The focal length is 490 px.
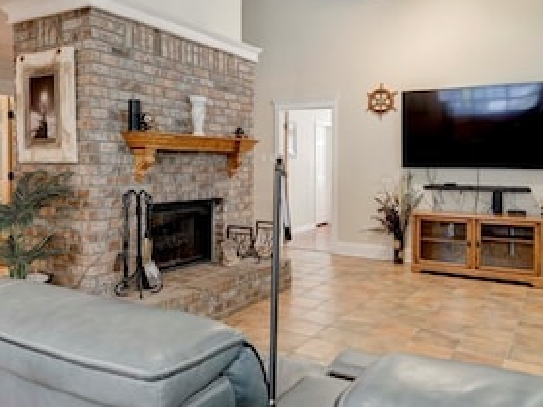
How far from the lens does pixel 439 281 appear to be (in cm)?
517

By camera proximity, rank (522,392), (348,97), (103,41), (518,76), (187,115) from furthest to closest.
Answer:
(348,97) → (518,76) → (187,115) → (103,41) → (522,392)

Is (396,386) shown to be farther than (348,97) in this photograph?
No

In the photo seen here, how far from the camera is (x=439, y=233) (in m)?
5.60

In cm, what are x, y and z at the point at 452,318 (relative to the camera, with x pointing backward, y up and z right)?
(-397, -88, 141)

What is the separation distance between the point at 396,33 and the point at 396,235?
2.47 metres

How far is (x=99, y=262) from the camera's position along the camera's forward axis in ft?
11.3

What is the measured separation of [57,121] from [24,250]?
92 centimetres

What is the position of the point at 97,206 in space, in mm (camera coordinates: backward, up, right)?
(-3400, -8, -1216)

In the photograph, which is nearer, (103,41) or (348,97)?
(103,41)

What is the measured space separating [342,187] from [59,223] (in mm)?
3863

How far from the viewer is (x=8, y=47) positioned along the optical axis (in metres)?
4.90

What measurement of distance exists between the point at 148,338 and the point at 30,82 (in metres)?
3.19

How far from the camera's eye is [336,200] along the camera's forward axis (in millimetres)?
6508

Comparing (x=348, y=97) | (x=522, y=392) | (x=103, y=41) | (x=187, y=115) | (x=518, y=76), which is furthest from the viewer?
(x=348, y=97)

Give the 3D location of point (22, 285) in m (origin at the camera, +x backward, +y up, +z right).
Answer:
(-1.36, -0.22, -0.69)

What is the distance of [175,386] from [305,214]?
8276mm

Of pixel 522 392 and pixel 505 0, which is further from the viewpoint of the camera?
pixel 505 0

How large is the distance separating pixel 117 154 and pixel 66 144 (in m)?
0.35

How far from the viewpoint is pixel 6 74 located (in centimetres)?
555

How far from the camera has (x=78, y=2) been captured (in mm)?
3189

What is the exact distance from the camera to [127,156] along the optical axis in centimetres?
360

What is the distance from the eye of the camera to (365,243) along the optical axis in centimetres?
639
